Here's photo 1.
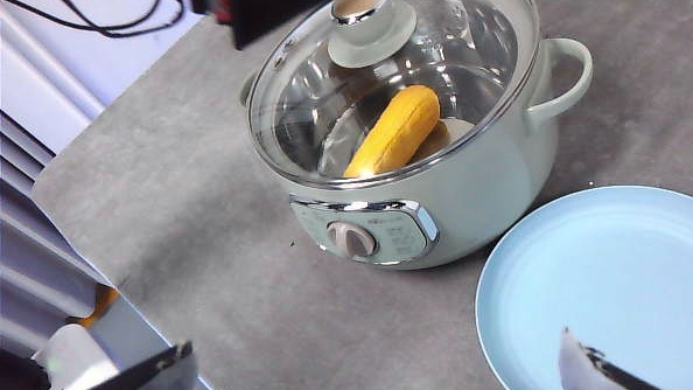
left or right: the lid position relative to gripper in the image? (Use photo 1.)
right

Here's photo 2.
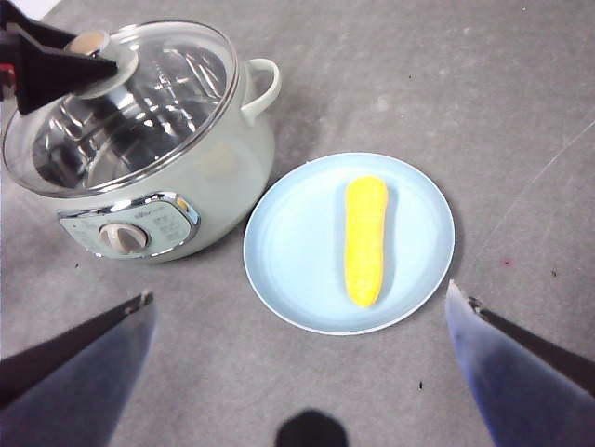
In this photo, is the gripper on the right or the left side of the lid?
right

